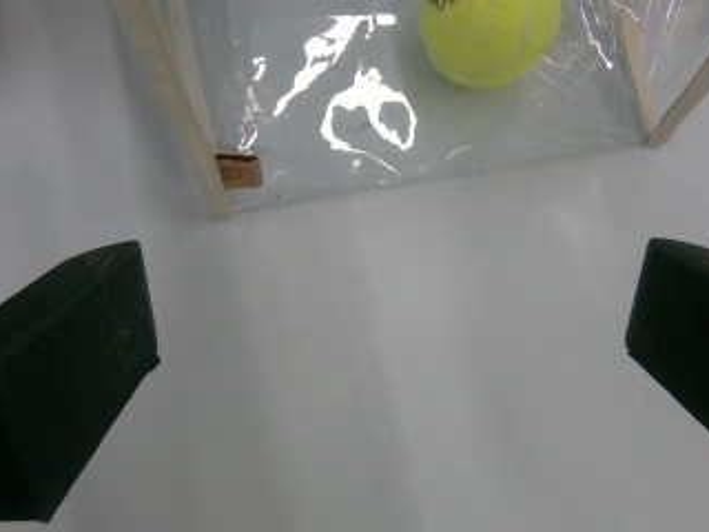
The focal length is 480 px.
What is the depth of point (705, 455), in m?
0.245
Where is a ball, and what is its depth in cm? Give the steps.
Pixel: (492, 38)
Edge pixels: (424, 44), (550, 44)
Size in pixels = 550 − 424 = 126 px
Real size ≈ 6.1 cm
Depth = focal length × real size / size in pixels = 480 × 6.1 / 126 = 23.2 cm
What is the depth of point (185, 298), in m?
0.242
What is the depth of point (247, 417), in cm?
23.5
